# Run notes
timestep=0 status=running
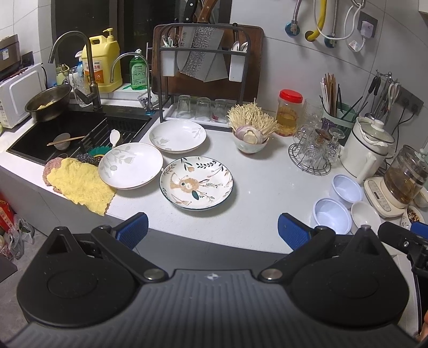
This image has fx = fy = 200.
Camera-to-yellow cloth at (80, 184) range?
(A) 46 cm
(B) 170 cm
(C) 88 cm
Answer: A
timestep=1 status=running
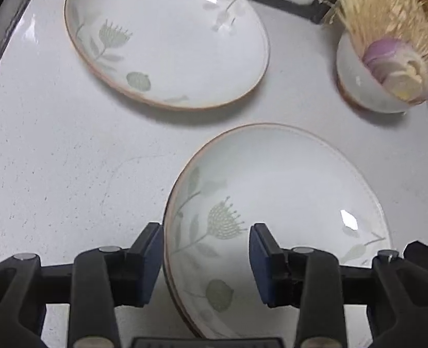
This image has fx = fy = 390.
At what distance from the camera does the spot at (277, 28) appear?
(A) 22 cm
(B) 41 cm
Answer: B
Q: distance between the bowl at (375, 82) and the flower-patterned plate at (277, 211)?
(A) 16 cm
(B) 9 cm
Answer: A
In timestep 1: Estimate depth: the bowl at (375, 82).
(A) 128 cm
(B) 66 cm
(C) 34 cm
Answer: C
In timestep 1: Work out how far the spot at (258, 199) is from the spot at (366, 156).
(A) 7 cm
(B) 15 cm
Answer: B
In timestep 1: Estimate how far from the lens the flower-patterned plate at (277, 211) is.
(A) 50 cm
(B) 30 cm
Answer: B
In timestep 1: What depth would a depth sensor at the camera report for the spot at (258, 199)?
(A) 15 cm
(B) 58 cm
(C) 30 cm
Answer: C
